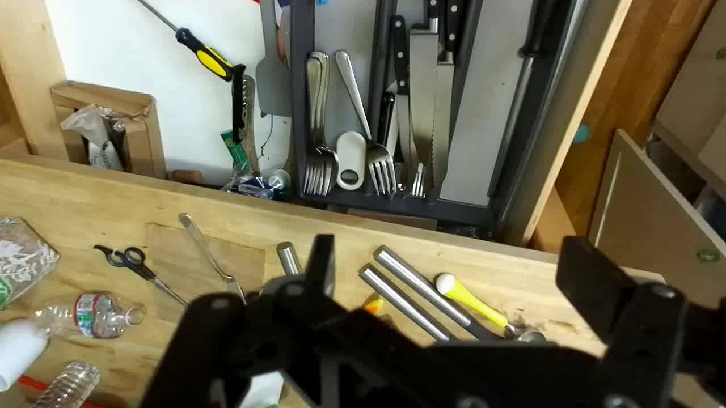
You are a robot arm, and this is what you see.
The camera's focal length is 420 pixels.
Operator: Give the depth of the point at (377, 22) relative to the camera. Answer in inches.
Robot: 21.8 in
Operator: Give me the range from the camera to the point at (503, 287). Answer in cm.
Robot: 53.2 cm
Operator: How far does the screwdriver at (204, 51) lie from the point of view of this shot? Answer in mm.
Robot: 602 mm
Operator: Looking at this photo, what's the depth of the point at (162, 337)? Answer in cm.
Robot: 67.2 cm
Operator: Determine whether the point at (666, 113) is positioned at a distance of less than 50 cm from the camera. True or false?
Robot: false
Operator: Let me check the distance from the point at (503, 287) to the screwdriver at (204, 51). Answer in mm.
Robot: 529 mm
